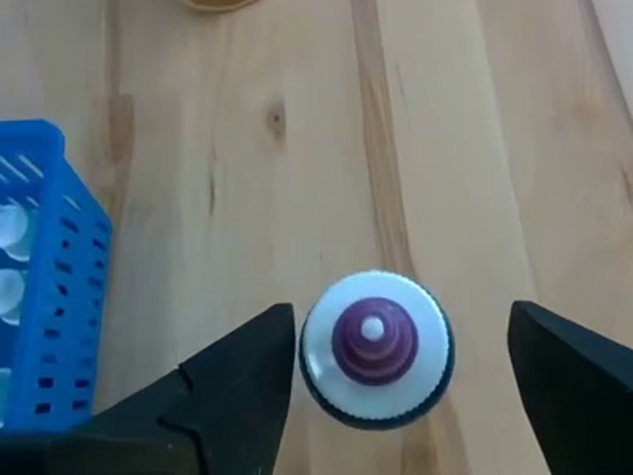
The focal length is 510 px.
Prompt: Going by the photo, to move the small purple-tipped bottle at <376, 347> to where the small white-capped bottle at <8, 221> is, would you go right or left?
Response: Left.

Prompt: What vertical direction in the picture is the small white-capped bottle at <8, 221> from the small purple-tipped bottle at <376, 347>, up or down?
Response: Up.

Prompt: In camera depth, does carrying the small white-capped bottle at <8, 221> to the small purple-tipped bottle at <376, 347> take it farther from the lens or closer to the lens?
Response: Closer.

